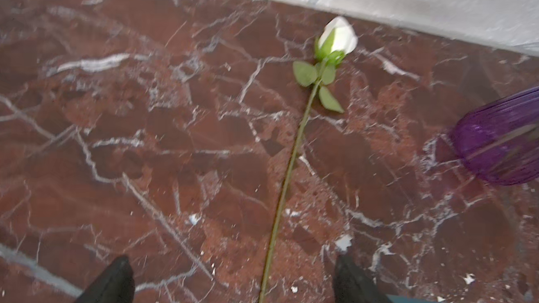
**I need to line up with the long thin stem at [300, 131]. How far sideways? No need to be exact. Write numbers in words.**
Ten centimetres right

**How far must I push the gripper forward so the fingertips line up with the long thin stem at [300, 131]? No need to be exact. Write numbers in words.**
Twenty-six centimetres

